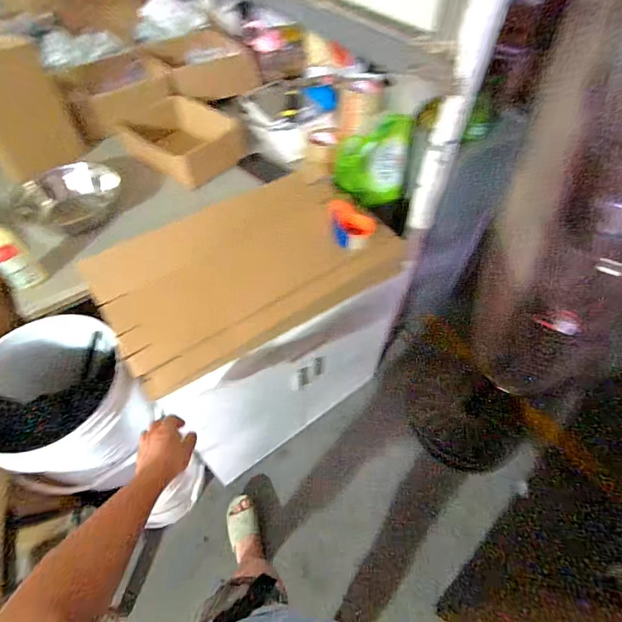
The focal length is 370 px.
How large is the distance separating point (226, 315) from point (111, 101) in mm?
790

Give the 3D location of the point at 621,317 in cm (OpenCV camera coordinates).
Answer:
(38.3, 0.8, 46.3)

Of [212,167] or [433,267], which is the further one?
[433,267]

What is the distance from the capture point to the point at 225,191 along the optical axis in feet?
3.477

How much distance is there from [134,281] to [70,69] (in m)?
0.934

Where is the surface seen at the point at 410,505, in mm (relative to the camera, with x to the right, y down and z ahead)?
(340, 663, 1296)

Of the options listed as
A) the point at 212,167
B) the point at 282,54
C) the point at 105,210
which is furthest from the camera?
the point at 282,54

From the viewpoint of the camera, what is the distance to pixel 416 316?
140.9 cm

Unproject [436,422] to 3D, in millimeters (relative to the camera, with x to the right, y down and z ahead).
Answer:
(443, 393, 1332)

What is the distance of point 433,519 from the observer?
1248 millimetres

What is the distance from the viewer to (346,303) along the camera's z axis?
3.255ft

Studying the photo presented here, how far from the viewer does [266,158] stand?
1.089m

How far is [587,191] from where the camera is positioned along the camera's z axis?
1.689ft

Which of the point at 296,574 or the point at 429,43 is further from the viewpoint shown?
the point at 296,574

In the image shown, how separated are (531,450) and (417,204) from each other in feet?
2.513

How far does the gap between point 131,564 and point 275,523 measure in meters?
0.464

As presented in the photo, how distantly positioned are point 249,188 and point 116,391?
2.143 feet

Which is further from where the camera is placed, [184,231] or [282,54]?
[282,54]

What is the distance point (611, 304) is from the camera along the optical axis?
47.4cm

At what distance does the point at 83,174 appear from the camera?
0.940 m

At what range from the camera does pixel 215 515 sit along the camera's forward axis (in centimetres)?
130.1

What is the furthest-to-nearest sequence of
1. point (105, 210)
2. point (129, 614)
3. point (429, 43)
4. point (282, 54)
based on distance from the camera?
point (282, 54)
point (129, 614)
point (105, 210)
point (429, 43)

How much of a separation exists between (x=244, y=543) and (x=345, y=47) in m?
1.770
